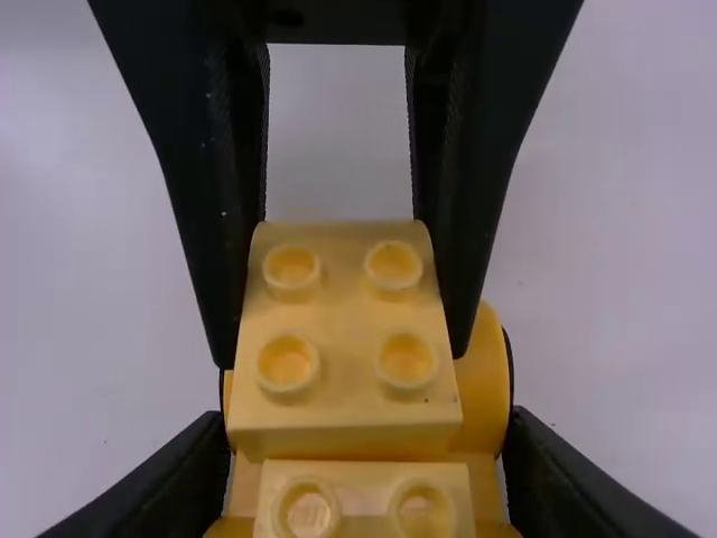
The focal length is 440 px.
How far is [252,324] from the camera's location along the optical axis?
0.231ft

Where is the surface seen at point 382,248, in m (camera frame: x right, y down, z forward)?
(0.004, -0.004, 0.075)

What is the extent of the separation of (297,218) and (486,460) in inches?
3.78

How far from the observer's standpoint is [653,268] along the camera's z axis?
0.435 feet

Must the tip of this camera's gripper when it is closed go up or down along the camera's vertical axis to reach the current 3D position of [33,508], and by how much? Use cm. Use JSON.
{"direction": "down", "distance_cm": 1.7}

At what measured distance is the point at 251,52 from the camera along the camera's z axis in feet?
0.295

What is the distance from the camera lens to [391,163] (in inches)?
6.34

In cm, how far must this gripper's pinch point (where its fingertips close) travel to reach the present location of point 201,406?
4.3

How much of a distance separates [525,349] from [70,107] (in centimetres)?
20.3

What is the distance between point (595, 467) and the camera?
66 millimetres

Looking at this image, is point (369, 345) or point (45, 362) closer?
point (369, 345)

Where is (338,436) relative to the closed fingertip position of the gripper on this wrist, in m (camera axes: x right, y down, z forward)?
(-0.004, -0.012, -0.033)

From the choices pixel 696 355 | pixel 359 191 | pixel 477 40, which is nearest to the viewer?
pixel 477 40

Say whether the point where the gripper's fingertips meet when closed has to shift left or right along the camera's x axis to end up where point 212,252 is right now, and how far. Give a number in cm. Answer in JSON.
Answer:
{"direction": "left", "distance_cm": 2.4}

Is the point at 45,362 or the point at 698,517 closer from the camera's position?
the point at 698,517

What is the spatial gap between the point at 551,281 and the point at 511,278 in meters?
0.012

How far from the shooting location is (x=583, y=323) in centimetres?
12.2

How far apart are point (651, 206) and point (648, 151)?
30mm

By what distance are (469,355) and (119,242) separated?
0.388 ft

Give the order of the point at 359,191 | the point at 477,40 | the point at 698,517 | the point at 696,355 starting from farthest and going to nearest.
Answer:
the point at 359,191 → the point at 696,355 → the point at 698,517 → the point at 477,40

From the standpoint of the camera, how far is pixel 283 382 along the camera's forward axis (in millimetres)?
64

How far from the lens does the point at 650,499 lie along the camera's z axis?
97mm

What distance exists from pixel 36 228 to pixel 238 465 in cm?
12.3

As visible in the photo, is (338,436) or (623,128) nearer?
(338,436)

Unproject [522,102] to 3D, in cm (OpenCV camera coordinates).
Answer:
(2.3, -2.4, 6.2)

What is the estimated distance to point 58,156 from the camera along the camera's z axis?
166 millimetres

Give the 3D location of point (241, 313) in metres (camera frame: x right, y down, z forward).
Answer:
(-0.020, 0.007, 0.075)
